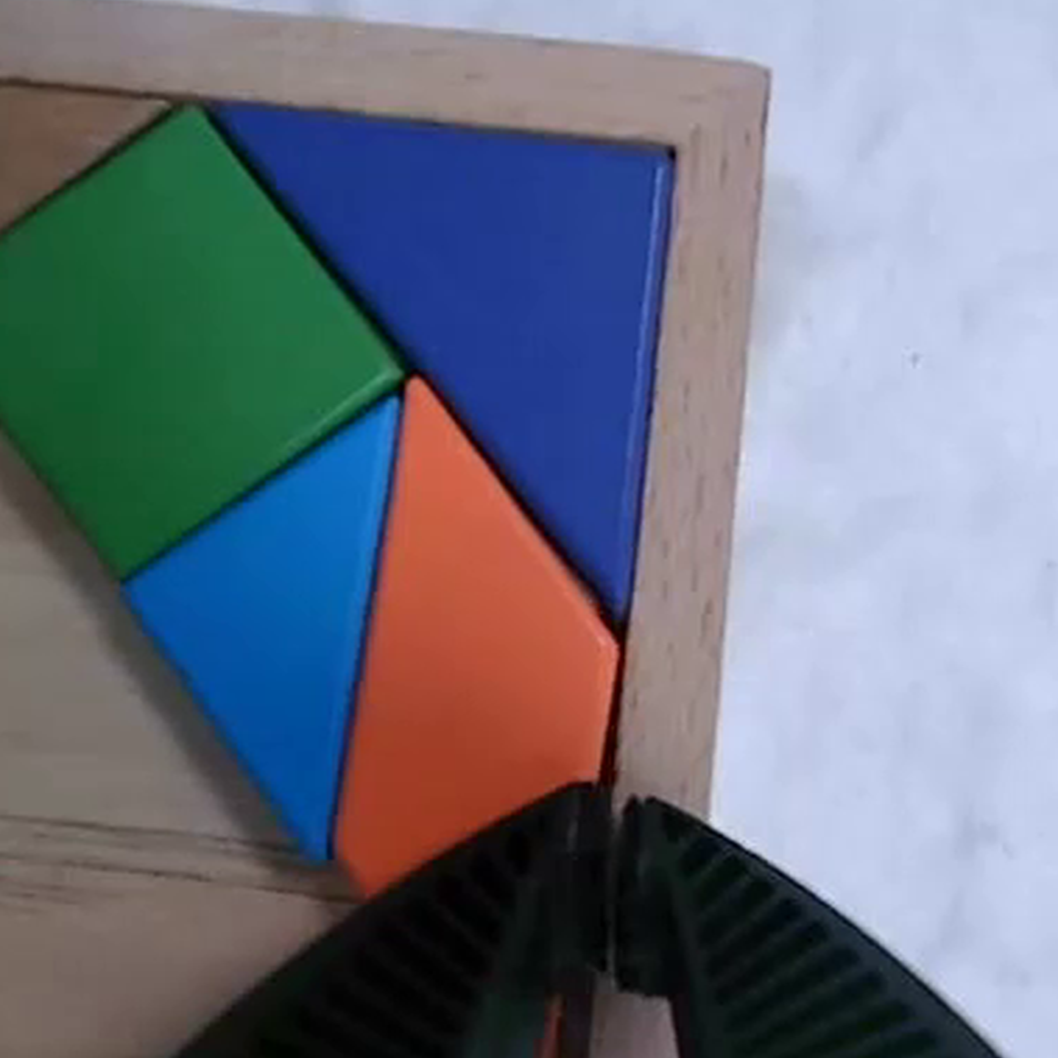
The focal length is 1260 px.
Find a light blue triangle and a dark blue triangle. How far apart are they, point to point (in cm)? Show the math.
Light blue triangle: at (269, 626), depth ≈ 13.1 cm
Dark blue triangle: at (481, 274), depth ≈ 13.6 cm
Gap across the image ≈ 4.4 cm
Depth gap = 13.6 - 13.1 = 0.5 cm
Total distance = sqrt(gap across the image^2 + depth gap^2) = sqrt(4.4^2 + 0.5^2) = 4.4 cm
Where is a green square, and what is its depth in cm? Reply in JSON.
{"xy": [163, 330], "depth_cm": 13.3}
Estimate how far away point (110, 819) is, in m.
0.134
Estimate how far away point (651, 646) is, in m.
0.136
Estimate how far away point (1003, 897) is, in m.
0.143
